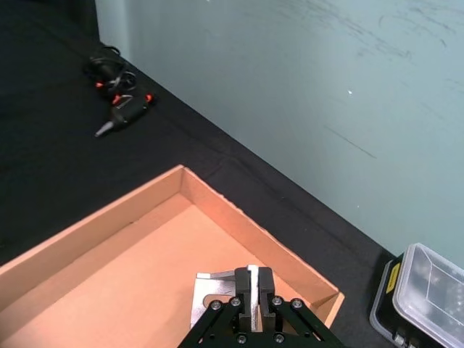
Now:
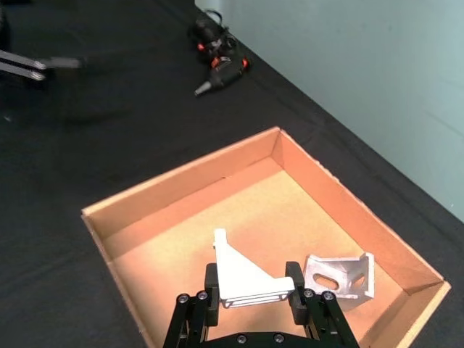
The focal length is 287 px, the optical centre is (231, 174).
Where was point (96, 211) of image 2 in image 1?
out of view
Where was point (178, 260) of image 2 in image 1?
[83, 325]
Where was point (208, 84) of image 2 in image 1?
[110, 124]
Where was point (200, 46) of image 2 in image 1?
[98, 84]
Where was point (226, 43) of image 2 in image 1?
[126, 81]
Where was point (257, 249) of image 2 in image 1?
[170, 293]
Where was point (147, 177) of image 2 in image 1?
[43, 235]
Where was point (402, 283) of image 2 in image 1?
[309, 298]
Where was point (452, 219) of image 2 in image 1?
[348, 227]
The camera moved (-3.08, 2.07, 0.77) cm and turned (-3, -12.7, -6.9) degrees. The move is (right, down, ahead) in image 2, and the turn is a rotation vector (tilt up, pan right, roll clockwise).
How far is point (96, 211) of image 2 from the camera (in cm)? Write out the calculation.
In image 1: out of view, so can't triangulate
Depth ~ 20.7 cm
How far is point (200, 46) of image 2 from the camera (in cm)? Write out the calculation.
In image 1: (98, 84)
Lens distortion: small
With the camera's turn undone = (98, 84) rotated by (3, 12.7, 6.9) degrees = (179, 63)
Parallax in x = 179 - 200 = -21 px
Pixels from centre = 179 - 231 = -52 px
Depth = (focal length * move right - pixels from centre * move ahead) / parallax = (287 * (-3.08) - (-52) * 0.77) / (-21) = (-883.96 - (-40.04)) / (-21) = -843.92 / (-21) = 40.2 cm
